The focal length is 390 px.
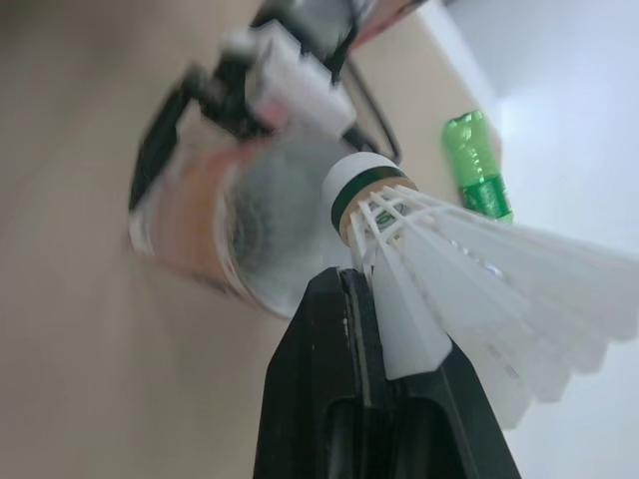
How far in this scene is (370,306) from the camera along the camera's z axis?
7.0 centimetres

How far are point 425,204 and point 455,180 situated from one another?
522mm

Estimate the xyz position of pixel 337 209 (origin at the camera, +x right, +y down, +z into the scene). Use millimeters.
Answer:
(5, -9, 113)

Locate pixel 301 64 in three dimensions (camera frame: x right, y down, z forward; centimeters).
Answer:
(-0.8, -7.6, 16.7)

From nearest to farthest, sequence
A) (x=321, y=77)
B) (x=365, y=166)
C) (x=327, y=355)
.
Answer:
(x=327, y=355) → (x=365, y=166) → (x=321, y=77)

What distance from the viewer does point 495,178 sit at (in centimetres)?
54.9

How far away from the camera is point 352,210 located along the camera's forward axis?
103 mm

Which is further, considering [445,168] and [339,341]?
[445,168]

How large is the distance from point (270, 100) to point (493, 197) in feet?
1.523

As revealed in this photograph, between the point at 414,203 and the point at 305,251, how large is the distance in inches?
2.41

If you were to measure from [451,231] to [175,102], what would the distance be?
0.181 meters

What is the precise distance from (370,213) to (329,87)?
4.18 inches

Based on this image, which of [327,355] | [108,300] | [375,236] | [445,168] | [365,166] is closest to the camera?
[327,355]

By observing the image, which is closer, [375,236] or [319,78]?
[375,236]

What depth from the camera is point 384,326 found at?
0.066 metres

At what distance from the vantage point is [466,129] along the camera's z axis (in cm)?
54.5

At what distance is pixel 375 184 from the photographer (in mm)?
101

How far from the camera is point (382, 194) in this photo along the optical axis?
96 millimetres

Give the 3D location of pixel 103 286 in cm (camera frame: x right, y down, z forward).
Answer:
(-12.3, 2.7, 21.9)

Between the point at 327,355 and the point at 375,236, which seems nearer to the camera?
the point at 327,355

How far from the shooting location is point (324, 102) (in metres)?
0.177

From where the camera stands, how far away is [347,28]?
23.4 centimetres

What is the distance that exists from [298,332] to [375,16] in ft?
1.146
